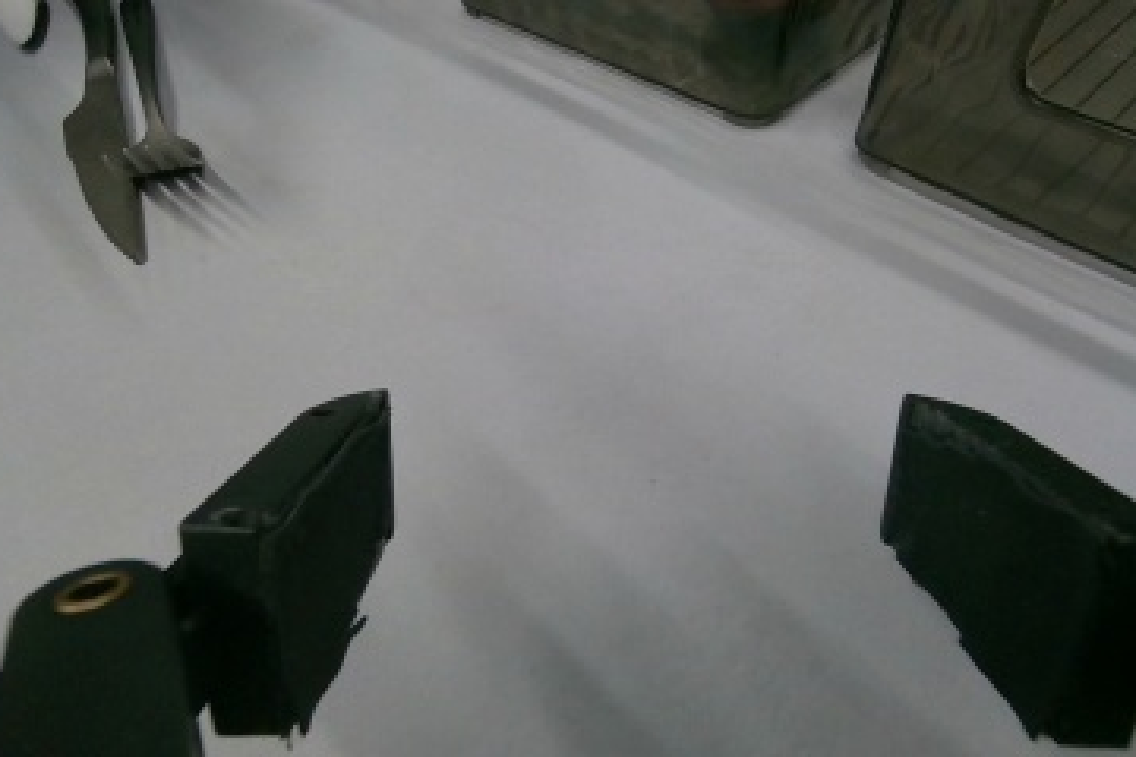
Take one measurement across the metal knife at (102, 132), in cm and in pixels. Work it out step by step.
Real size: about 2.1 cm
Endpoints: (64, 138), (127, 129)
Apparent size = sqrt((127 - 64)^2 + (138 - 129)^2) = 64 px
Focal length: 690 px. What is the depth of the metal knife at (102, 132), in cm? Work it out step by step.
Depth = focal length * real size / apparent size = 690 * 2.1 / 64 = 22.6 cm
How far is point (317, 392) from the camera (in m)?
0.160
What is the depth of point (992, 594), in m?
0.074
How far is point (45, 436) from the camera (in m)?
0.160
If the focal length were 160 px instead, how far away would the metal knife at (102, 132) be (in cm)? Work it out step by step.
Depth = focal length * real size / apparent size = 160 * 2.1 / 64 = 5.2 cm
